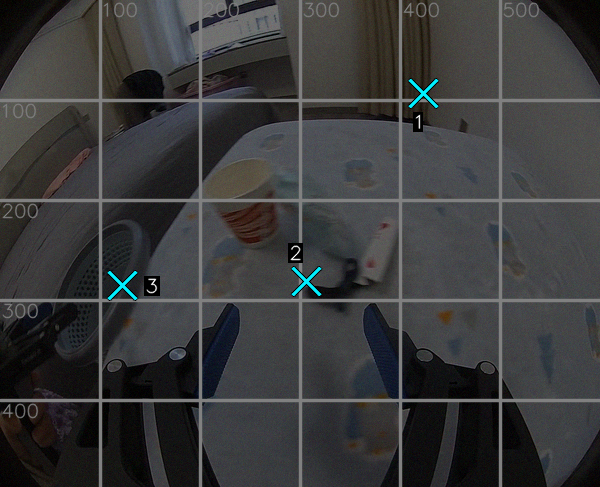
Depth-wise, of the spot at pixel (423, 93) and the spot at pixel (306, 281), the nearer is the spot at pixel (306, 281).
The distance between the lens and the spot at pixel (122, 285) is 22.0 cm.
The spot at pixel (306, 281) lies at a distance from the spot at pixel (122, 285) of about 22.7 cm.
